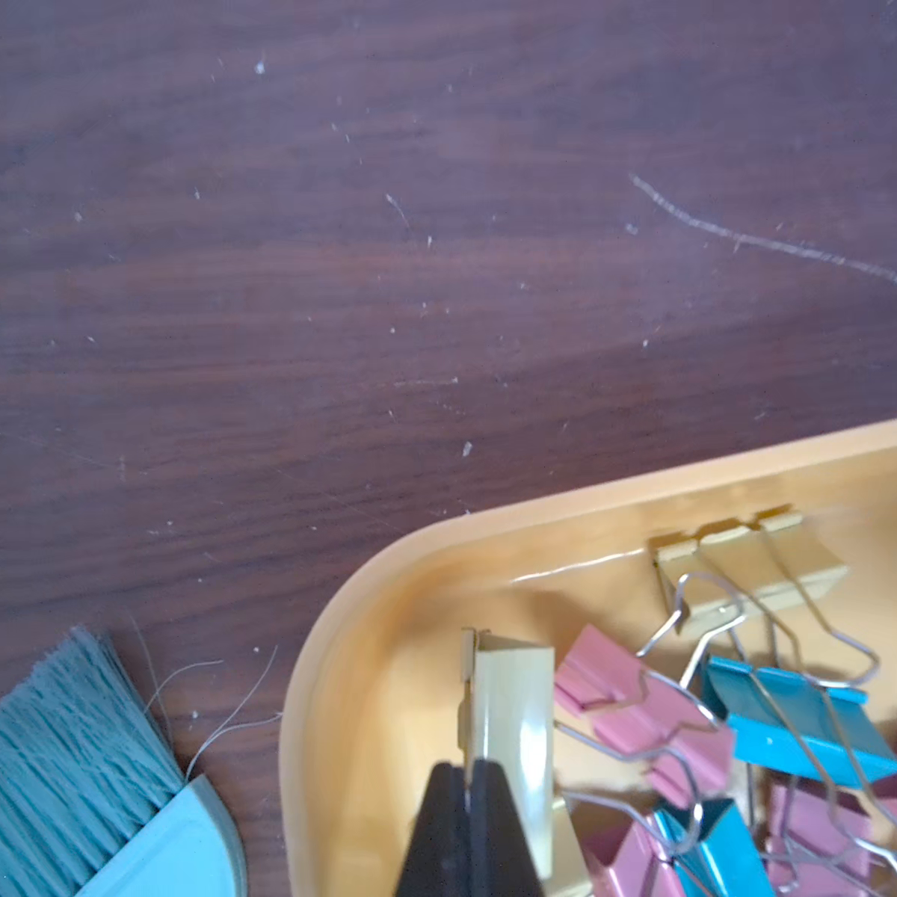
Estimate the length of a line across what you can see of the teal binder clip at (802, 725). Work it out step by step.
Actual size ≈ 2.8 cm
Edges: (791, 773), (813, 684)
Size in the image = √((813 − 791)² + (773 − 684)²) = 92 px
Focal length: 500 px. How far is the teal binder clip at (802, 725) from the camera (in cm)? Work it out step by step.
Depth = focal length × actual size ÷ size in the image = 500 × 2.8 ÷ 92 = 15.2 cm
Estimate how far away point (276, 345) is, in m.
0.190
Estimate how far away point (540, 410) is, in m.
0.187
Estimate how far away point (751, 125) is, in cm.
19.8
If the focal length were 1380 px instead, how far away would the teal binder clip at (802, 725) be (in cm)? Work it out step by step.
Depth = focal length × actual size ÷ size in the image = 1380 × 2.8 ÷ 92 = 42.0 cm
